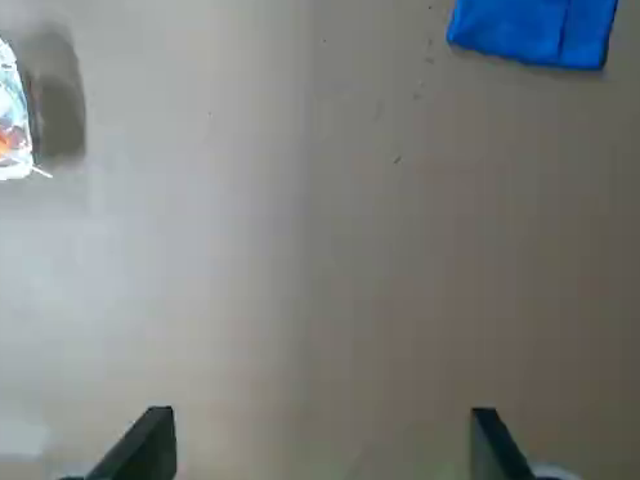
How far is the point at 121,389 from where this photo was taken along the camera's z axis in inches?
26.40

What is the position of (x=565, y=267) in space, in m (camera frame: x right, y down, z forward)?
(0.297, 0.033, 0.581)

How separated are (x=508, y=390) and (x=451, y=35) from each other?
0.436 metres

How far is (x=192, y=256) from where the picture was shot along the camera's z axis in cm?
62.2

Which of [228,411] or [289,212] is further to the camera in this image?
[228,411]

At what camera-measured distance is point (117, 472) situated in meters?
0.109

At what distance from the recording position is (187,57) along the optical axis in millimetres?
572

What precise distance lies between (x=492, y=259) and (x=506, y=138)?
0.144 metres

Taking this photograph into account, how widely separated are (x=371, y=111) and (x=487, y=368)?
35.0cm

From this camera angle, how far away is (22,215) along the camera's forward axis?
0.632 metres

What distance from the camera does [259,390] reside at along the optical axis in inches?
25.71

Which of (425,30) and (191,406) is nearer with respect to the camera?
(425,30)

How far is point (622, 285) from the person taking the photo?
1.901ft

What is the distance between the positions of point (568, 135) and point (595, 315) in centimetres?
22.4

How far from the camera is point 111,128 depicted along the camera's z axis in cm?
59.8

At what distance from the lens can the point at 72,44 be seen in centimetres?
58.2

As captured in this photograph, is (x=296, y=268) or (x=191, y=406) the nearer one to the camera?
(x=296, y=268)

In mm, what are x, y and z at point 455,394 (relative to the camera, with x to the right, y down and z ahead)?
(174, 198, 629)

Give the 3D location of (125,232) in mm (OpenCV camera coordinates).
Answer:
(-236, -10, 624)

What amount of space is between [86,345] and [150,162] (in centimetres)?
25.6

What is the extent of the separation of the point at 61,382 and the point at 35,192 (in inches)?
9.91

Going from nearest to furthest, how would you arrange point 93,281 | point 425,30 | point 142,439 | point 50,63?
1. point 142,439
2. point 425,30
3. point 50,63
4. point 93,281

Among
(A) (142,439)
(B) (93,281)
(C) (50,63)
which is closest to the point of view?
(A) (142,439)
